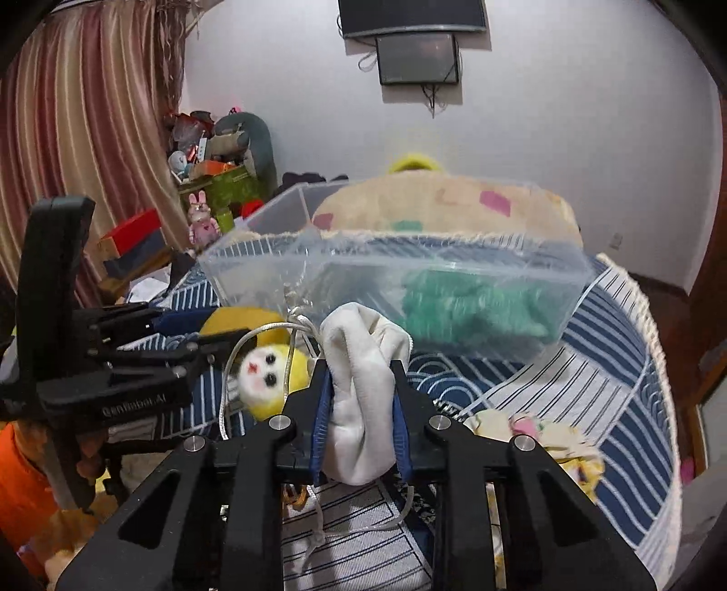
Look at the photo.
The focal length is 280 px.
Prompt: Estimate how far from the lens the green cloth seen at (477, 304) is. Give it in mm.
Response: 136 millimetres

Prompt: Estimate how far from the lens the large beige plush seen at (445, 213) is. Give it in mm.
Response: 271 millimetres

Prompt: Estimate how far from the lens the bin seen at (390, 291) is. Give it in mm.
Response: 148 millimetres

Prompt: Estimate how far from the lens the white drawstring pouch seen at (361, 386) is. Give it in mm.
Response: 98 millimetres

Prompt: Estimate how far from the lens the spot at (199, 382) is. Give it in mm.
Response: 195 millimetres

